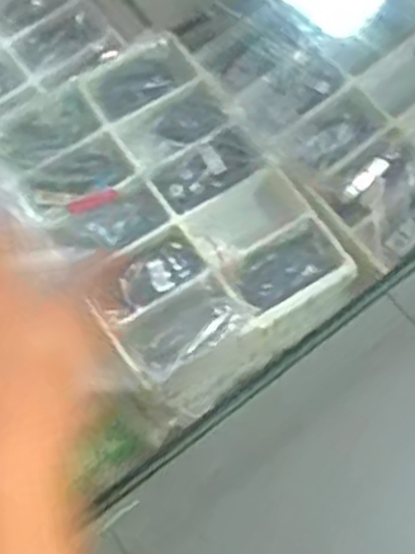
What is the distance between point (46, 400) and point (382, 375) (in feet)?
3.59

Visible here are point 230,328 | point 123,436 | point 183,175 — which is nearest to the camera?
point 230,328

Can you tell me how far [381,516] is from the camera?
1.50 m

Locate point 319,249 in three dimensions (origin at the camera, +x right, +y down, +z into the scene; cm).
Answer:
(7.8, -1.9, 58.0)

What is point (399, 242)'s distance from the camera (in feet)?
2.00

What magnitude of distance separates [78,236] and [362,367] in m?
0.93

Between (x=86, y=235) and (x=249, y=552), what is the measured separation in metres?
1.14

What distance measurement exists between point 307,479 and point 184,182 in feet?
3.39

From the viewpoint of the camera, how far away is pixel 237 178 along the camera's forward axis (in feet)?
1.92

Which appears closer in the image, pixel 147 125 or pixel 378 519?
pixel 147 125

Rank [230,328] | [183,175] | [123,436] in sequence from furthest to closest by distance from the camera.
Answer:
[123,436], [183,175], [230,328]

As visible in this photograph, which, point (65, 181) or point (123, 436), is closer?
point (65, 181)

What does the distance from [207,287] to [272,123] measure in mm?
142

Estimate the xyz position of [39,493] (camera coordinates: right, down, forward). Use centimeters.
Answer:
(-7.0, 9.1, 33.6)

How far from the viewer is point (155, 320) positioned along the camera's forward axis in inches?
21.27

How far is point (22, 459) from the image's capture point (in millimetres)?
345

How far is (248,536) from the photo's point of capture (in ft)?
5.06

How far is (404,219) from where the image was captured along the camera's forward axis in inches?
23.94

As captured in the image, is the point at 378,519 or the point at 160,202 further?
the point at 378,519

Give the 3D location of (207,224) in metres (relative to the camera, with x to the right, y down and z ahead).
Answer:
(0.000, -0.037, 0.576)

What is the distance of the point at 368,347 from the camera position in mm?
1372

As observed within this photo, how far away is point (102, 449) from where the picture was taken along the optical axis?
0.68 meters
